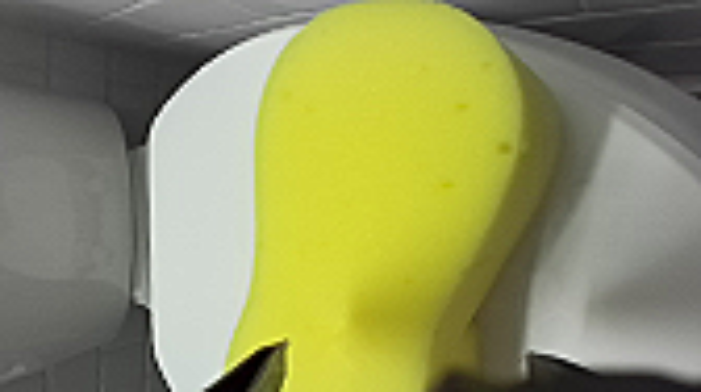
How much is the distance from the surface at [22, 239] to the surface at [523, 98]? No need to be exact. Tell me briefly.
The straight-line distance between the surface at [22, 239] and the surface at [523, 98] is 50 centimetres.
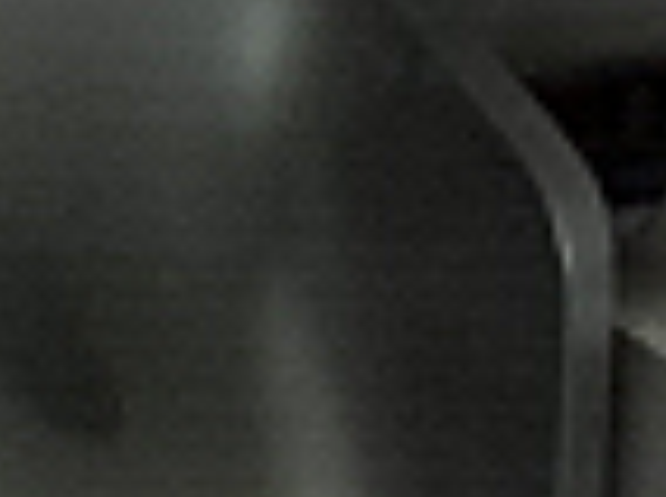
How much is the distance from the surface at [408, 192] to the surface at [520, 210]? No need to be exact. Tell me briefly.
The straight-line distance between the surface at [408, 192] and the surface at [520, 210] is 2 centimetres.
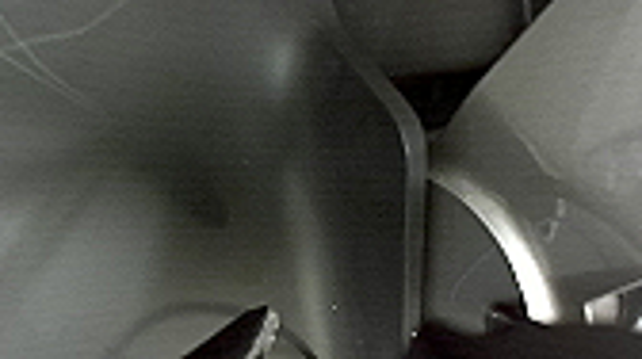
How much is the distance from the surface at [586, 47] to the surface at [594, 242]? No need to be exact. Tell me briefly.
The straight-line distance between the surface at [586, 47] and the surface at [594, 242] is 6 centimetres.
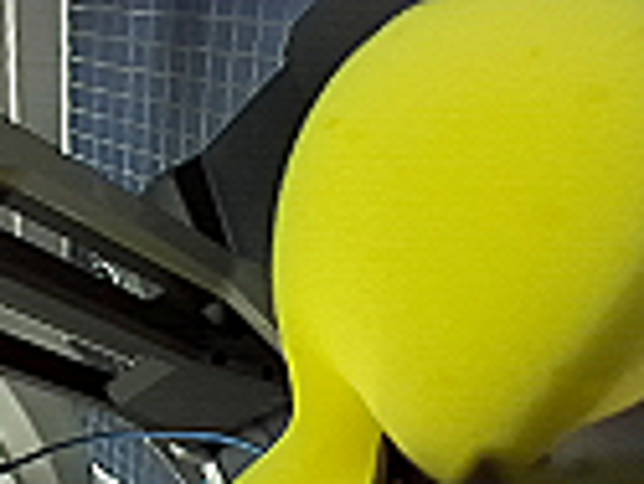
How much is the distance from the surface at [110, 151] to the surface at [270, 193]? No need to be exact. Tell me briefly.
The straight-line distance between the surface at [110, 151] and the surface at [270, 193] is 67 centimetres.
